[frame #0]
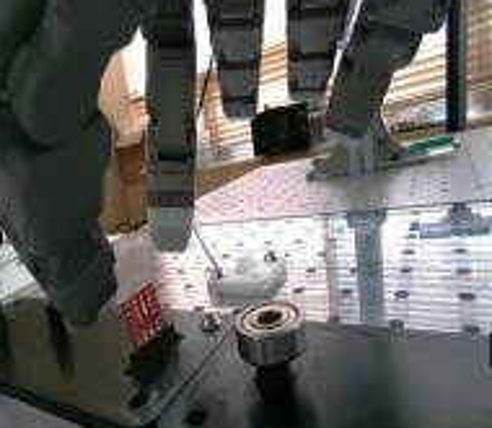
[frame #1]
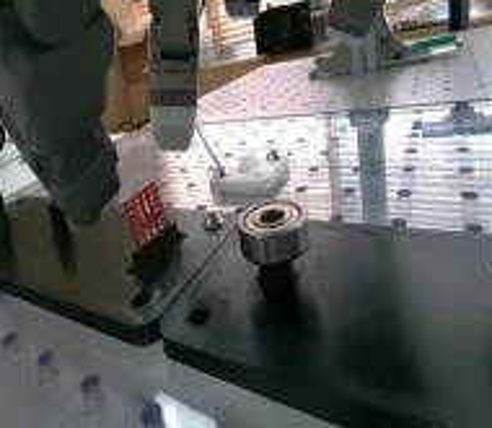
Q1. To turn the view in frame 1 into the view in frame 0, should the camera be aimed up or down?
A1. up

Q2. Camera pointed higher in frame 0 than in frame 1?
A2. yes

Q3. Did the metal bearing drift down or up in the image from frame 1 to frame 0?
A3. down

